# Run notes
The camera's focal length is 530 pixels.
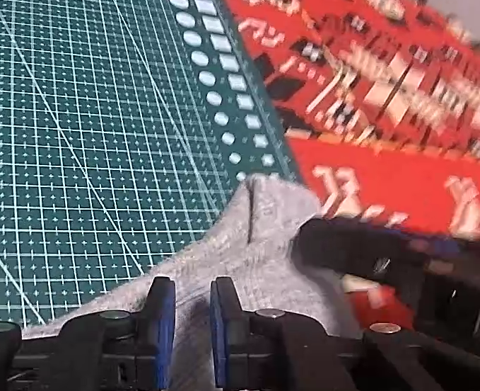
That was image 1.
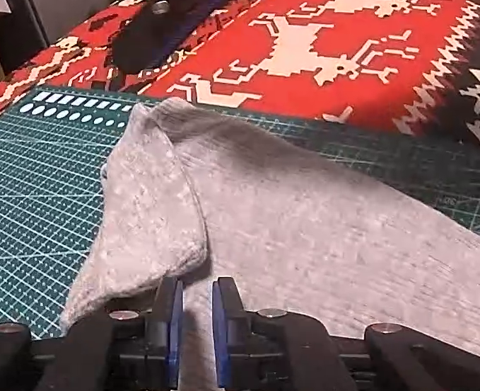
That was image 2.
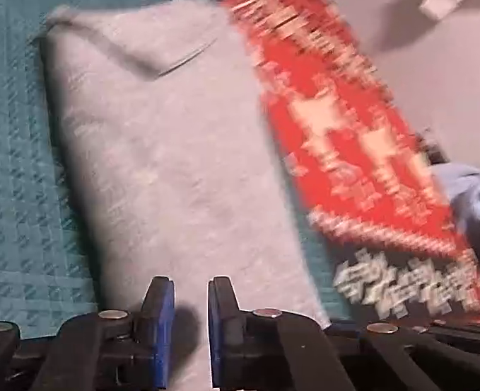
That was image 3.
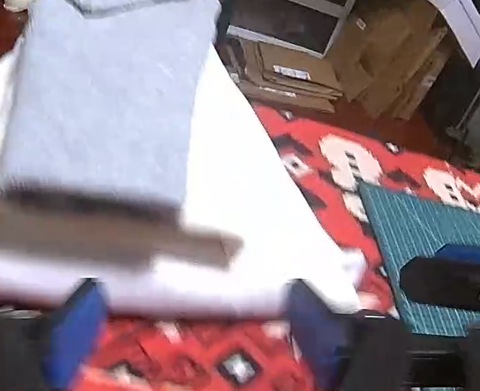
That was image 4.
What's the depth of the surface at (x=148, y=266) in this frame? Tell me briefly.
27.5 centimeters from the camera.
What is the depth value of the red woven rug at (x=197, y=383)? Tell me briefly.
It's 27.2 centimeters away.
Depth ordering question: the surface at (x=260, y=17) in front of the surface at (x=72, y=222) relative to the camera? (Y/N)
N
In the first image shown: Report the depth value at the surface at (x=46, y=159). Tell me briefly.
I'd estimate 20.4 centimeters.
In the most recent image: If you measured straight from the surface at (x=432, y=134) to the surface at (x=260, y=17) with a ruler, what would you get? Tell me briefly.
It comes to 78.7 centimeters.
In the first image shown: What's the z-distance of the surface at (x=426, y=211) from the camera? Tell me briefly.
30.4 centimeters from the camera.
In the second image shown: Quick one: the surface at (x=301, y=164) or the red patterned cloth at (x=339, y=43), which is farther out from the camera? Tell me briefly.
That would be the red patterned cloth at (x=339, y=43).
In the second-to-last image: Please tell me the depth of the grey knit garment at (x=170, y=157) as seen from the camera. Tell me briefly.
That's 22.1 centimeters.
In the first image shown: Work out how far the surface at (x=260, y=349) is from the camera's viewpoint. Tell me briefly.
10.5 centimeters or so.
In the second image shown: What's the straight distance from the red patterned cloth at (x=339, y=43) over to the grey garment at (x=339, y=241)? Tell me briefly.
My estimate is 24.2 centimeters.
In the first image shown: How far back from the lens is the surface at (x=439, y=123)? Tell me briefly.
Depth: 37.8 centimeters.
